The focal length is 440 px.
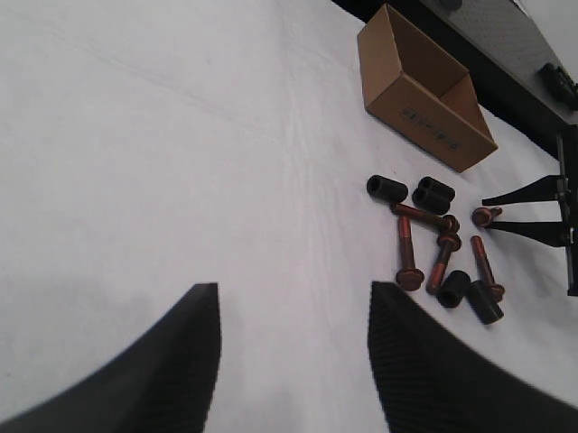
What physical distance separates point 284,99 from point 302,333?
0.660 feet

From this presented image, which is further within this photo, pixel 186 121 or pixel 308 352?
pixel 186 121

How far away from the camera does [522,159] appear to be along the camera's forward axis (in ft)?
2.29

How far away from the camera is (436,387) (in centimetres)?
7.2

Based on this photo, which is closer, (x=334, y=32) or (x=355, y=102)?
(x=355, y=102)

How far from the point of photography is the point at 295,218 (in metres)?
0.30

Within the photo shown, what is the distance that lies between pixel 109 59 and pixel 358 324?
0.23 m

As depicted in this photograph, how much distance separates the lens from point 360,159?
0.40 meters

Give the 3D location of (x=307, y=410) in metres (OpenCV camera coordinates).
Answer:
(0.009, 0.109, 0.230)

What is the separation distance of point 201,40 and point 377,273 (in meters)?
0.23

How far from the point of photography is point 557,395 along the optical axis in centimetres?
38.3

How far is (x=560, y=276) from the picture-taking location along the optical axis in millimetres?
530

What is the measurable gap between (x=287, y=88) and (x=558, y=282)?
386 mm

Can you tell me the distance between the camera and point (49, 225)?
202 mm

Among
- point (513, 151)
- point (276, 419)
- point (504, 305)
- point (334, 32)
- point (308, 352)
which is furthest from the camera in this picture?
point (513, 151)

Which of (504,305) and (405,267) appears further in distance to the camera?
(504,305)

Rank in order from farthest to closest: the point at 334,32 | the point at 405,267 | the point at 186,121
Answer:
the point at 334,32 > the point at 405,267 > the point at 186,121

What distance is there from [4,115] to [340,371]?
0.723ft

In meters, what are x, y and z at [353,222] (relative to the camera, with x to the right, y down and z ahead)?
(0.049, 0.019, 0.341)

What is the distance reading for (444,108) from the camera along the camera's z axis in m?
0.45

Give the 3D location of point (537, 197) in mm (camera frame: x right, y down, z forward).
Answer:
(242, 0, 440)

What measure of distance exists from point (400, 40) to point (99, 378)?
548 millimetres

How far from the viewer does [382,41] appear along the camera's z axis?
485mm
